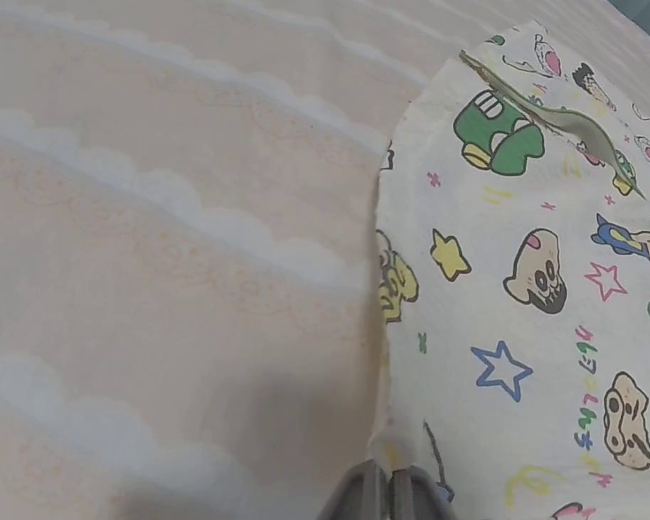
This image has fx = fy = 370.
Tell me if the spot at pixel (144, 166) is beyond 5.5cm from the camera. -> yes
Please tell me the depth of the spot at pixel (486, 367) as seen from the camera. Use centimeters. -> 12.0
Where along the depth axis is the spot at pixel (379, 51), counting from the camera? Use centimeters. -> 21.5
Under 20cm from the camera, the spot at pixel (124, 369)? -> yes
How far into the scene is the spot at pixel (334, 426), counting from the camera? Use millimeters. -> 104
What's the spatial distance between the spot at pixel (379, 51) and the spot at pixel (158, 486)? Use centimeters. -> 24.3
